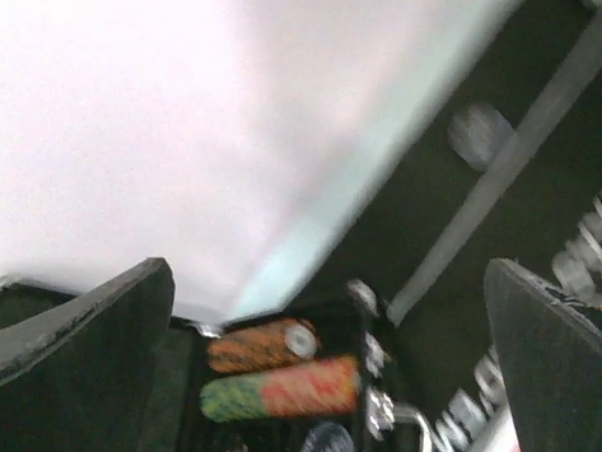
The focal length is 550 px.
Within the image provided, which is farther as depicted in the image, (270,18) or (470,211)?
(270,18)

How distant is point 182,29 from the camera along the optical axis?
0.472 m

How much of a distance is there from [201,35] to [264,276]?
0.267 m

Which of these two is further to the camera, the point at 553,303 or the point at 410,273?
the point at 410,273

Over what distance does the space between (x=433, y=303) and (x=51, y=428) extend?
0.394 metres

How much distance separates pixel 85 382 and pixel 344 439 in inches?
14.36

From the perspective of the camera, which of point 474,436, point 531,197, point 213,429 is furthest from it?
point 213,429

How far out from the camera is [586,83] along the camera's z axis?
441 mm

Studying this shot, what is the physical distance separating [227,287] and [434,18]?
375mm

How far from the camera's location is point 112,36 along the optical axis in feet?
1.476

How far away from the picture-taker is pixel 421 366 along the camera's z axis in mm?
437

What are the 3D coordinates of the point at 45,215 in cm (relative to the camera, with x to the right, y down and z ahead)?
(-22.5, -0.9, 49.6)

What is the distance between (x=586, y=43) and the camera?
1.500 feet

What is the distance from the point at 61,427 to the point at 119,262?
1.567 feet

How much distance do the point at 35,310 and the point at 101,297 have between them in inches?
17.02

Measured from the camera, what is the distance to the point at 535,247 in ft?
1.351

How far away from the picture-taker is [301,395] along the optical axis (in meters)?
0.462

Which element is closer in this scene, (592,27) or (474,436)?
(474,436)

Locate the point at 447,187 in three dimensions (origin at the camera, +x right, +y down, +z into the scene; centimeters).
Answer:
(13.5, -3.5, 49.5)

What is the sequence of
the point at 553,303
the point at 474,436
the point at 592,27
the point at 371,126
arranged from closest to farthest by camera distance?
the point at 553,303 < the point at 474,436 < the point at 592,27 < the point at 371,126

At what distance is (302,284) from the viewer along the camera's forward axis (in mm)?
572

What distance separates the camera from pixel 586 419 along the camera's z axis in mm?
89

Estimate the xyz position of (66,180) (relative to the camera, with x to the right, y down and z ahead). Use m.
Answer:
(-0.204, -0.041, 0.489)
